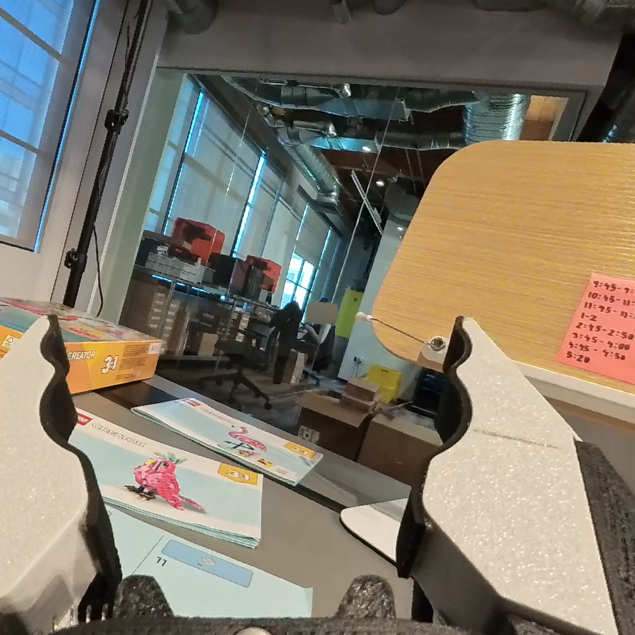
Estimate depth: the surface at (20, 313). (Unit: centimetres)
46.5 centimetres
Is the surface at (349, 77) or the surface at (320, 510) the nearer one?
the surface at (320, 510)
So how far away from us is the surface at (206, 404) in this picture (centimetres)?
57.6 centimetres
Give me the depth of the surface at (264, 470). (Unit: centimetres)
42.2 centimetres
Out of the surface at (133, 457) and the surface at (172, 309), which one is the farther away?
the surface at (172, 309)
How far apart, point to point, are the surface at (133, 457) and the surface at (320, 510) (centimetres)?
16.5 centimetres
What distance separates the surface at (206, 404) from the surface at (172, 309) (centimetres)?
358.9 centimetres
